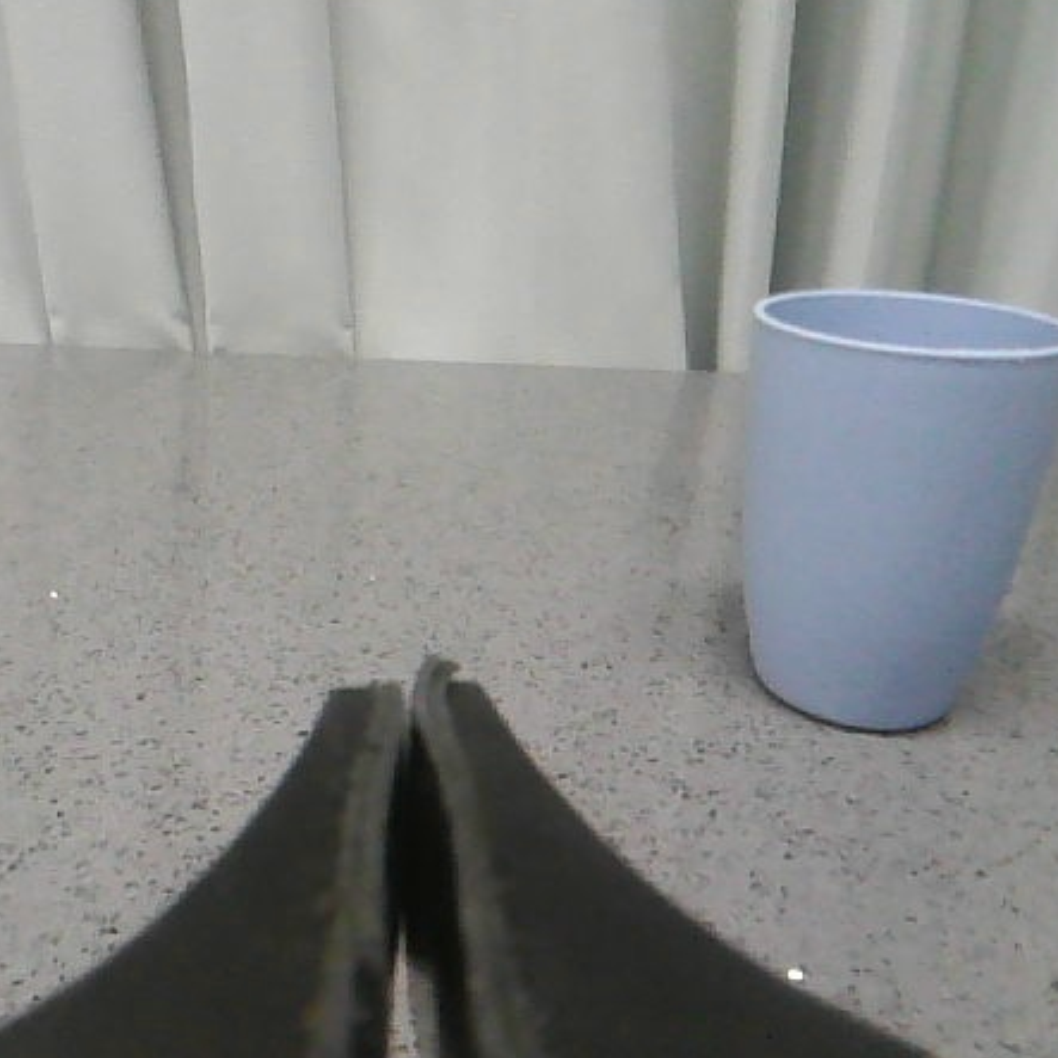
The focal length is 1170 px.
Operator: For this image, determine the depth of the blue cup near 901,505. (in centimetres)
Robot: about 28.1 centimetres
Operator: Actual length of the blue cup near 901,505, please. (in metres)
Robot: about 0.122 metres
